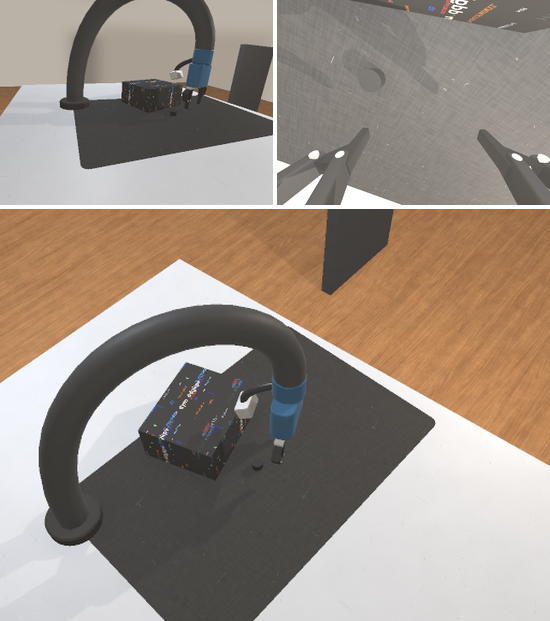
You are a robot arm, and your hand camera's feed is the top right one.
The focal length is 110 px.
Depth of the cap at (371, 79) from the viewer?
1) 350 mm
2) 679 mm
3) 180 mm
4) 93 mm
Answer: 4
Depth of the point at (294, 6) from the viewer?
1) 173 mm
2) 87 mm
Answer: 2
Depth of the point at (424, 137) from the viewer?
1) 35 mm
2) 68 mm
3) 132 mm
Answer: 3
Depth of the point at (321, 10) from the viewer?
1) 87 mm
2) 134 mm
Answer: 1
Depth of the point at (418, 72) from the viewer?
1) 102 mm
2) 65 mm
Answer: 1
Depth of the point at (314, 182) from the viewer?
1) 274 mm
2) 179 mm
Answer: 2
